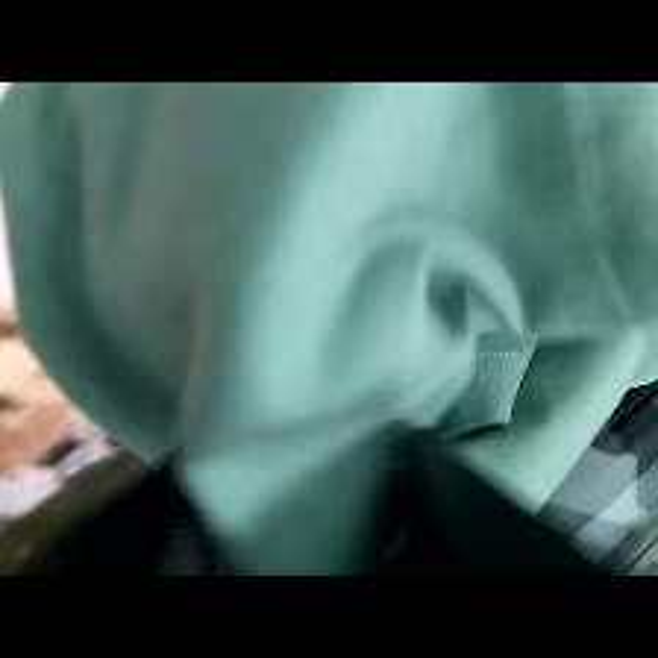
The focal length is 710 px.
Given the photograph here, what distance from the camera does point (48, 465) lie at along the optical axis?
197 mm

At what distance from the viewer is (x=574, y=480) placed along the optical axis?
0.397m

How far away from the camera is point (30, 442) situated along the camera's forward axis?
0.627 ft

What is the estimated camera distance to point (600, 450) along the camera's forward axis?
0.402m

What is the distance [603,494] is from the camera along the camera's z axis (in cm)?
42.5

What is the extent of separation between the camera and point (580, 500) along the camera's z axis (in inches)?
16.14

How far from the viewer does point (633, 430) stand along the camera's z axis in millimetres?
413
